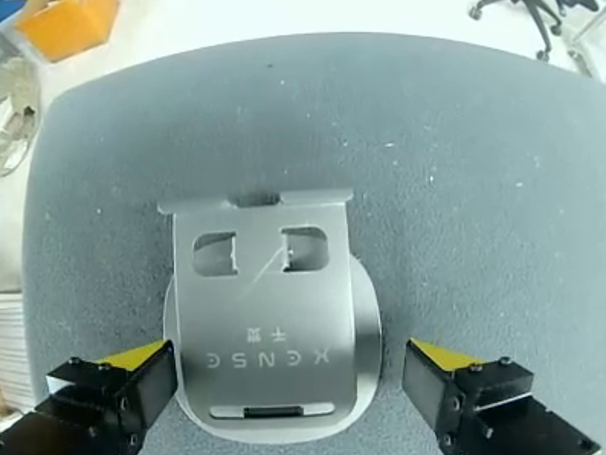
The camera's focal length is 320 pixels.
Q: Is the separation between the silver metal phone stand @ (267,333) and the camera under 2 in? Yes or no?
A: no
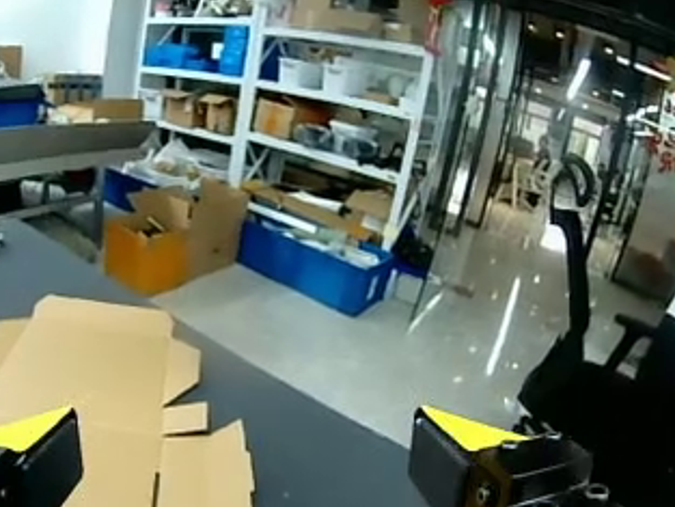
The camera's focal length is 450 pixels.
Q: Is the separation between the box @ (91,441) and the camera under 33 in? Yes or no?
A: yes
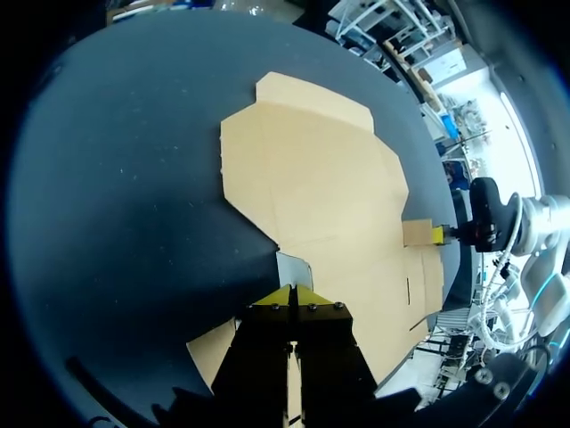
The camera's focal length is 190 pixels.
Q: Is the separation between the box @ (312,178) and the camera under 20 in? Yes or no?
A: yes
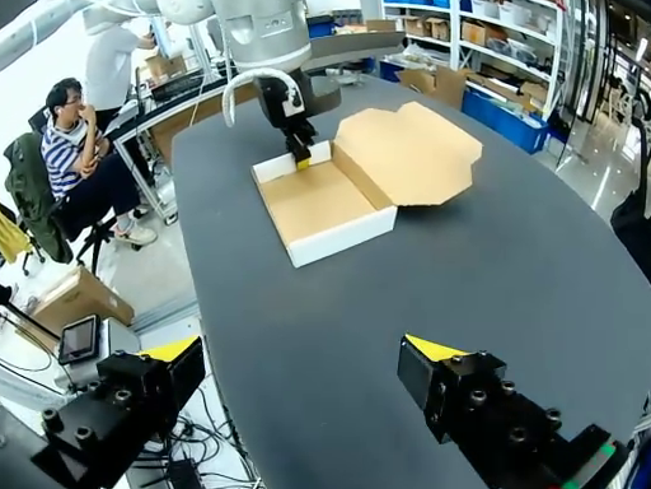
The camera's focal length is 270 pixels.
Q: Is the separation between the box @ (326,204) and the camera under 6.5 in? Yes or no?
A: no
